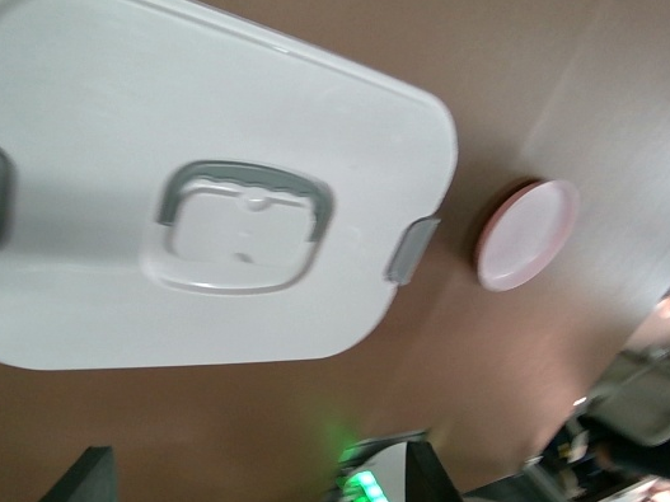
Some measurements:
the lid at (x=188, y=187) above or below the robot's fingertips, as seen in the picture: above
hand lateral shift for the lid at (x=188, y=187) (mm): 54 left
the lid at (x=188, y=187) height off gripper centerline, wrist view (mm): 99 up
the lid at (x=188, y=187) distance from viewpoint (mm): 298
